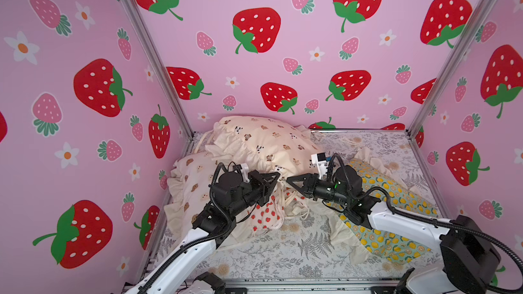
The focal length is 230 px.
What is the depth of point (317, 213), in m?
0.957
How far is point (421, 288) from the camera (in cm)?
60.5
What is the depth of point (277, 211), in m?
0.912
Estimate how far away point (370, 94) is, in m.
1.112
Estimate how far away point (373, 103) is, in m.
1.164
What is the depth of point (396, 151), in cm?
116.3
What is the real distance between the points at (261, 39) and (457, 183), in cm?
97.0
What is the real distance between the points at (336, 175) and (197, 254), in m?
0.379
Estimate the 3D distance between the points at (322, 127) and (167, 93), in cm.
78.4
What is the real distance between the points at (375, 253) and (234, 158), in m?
0.613
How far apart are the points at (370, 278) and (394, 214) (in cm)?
39.1
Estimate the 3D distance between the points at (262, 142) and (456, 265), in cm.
63.6
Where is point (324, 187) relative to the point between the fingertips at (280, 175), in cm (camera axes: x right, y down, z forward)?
13.1, 3.2, -5.5
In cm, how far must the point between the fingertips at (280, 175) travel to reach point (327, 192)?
16.0
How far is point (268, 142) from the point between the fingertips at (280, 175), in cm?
16.9
